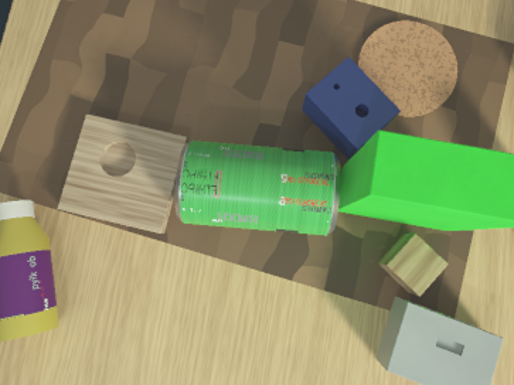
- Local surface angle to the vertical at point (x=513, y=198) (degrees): 90°
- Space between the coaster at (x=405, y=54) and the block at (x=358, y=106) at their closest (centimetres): 0.5 centimetres
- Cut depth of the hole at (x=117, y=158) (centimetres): 0.8 centimetres
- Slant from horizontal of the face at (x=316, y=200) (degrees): 16°
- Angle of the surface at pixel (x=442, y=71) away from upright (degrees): 90°
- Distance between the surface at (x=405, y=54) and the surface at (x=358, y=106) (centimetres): 8.7 centimetres
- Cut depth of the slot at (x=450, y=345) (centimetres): 0.3 centimetres
